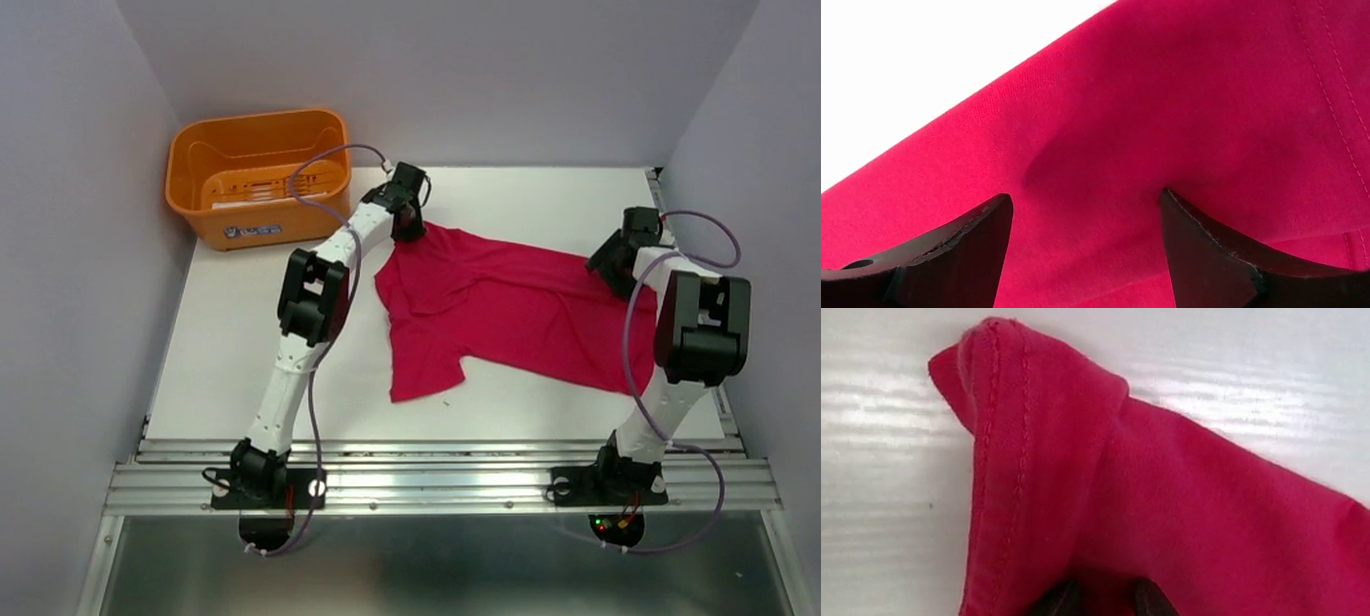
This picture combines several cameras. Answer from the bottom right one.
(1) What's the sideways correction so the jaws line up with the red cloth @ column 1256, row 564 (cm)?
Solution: Something like 4.4 cm to the right.
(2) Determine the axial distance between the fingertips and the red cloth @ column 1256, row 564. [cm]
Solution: I'd say 0.7 cm.
